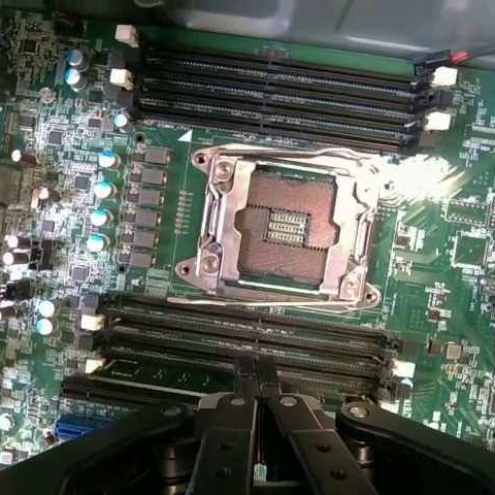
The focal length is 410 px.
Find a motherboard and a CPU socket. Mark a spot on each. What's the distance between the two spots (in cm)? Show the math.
Motherboard: at (336, 213), depth: about 19.7 cm
CPU socket: at (289, 216), depth: about 20.1 cm
Difference in the image plane: about 2.2 cm
Depth difference = 20.1 - 19.7 = 0.4 cm
Distance = sqrt(difference in the image plane^2 + depth difference^2) = sqrt(2.2^2 + 0.4^2) = 2.2 cm
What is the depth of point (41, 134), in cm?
20.5
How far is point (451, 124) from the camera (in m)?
0.20
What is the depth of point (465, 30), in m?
0.17
